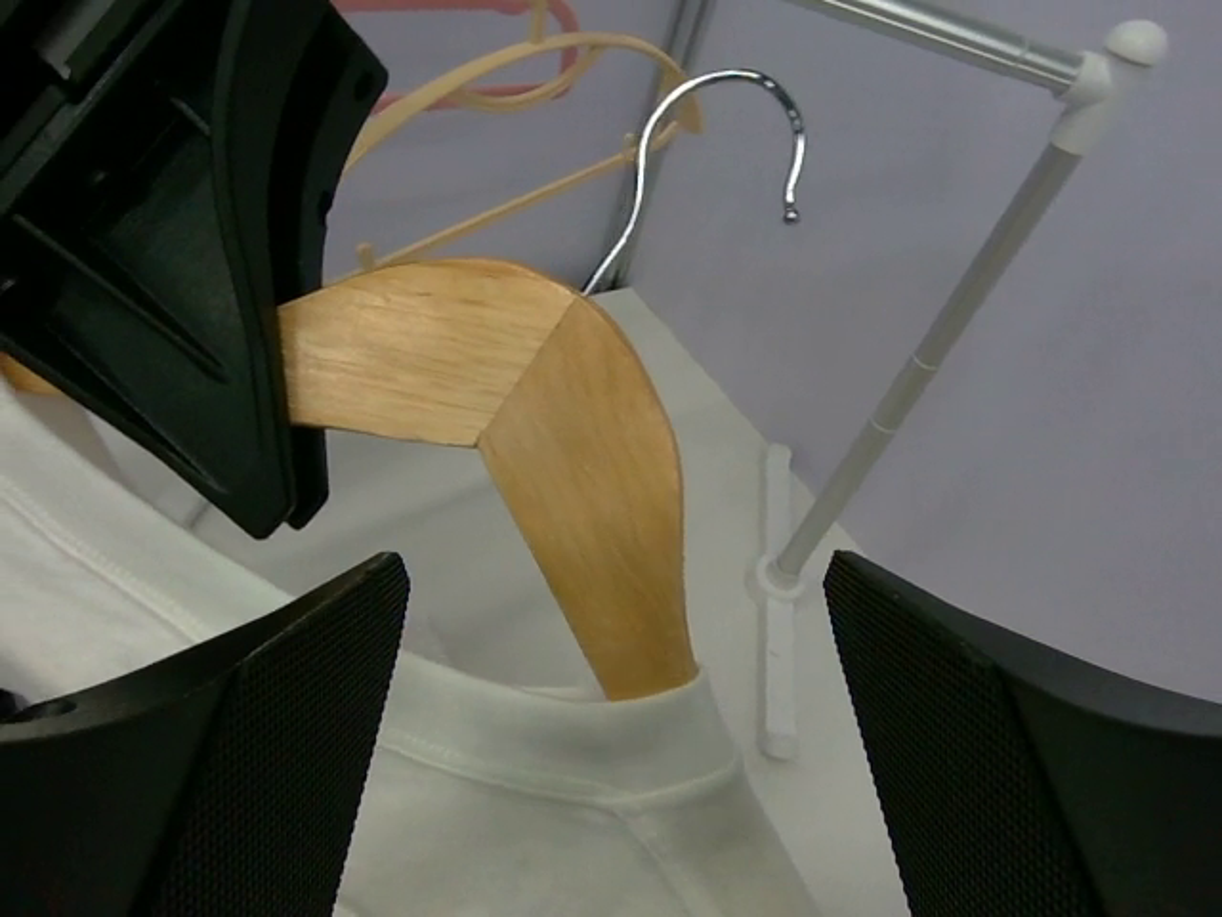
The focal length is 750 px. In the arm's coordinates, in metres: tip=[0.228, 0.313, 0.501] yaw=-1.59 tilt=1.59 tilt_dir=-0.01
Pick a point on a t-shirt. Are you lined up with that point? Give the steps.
T-shirt: pixel (579, 803)
Where the gripper would land if lowered straight down: (579, 632)
Gap right in the picture ≈ 0.008 m
Gap up in the picture ≈ -0.026 m
Picture right, in the arm's axes = (cos(yaw), sin(yaw)) = (cos(-1.59), sin(-1.59)) = (-0.019, -1.000)
Picture up, in the arm's axes = (-sin(yaw), cos(yaw)) = (1.000, -0.019)
Move = gap right × picture right + gap up × picture up = 0.008 × (-0.019, -1.000) + (-0.026) × (1.000, -0.019) = (-0.026, -0.008) m
Target = tip + move = (0.228, 0.313) + (-0.026, -0.008) = (0.202, 0.305) m
Distance to move = √((-0.026)² + (-0.008)²) = 0.027 m
Lined up (within 0.02 m)? 0.027 ≥ 0.02, so no
